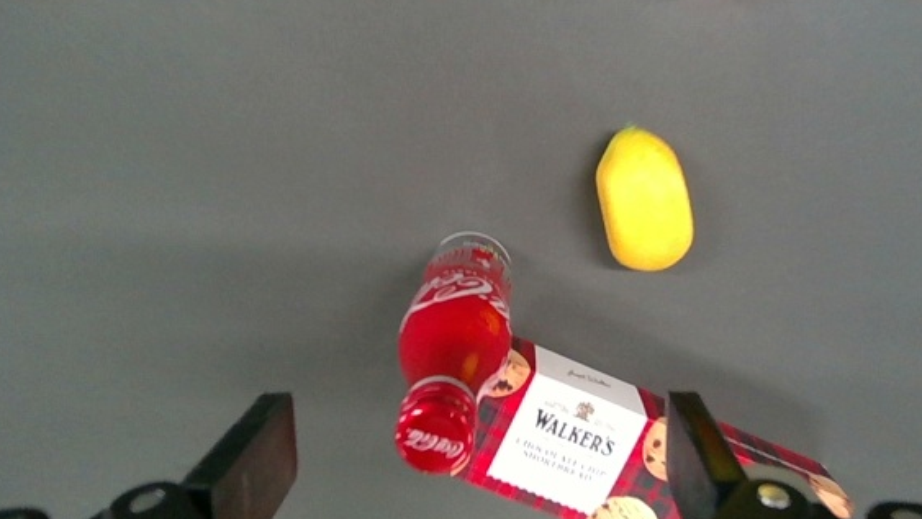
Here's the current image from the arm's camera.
[request] What vertical correction in the tool frame aligns the tool tip with the box @ (567, 447)?
[reply] down: 131 mm
[request] distance from camera to the box @ (567, 447)?
[reply] 378 mm
[request] camera to the bottle @ (454, 351) distance pls
[reply] 260 mm
[request] Where does the box @ (567, 447) sit, left or right, with respect to the gripper?
[reply] right
[request] In which direction and by how much should the end effector translate sideways to align with the bottle @ (454, 351)?
[reply] left: 15 mm
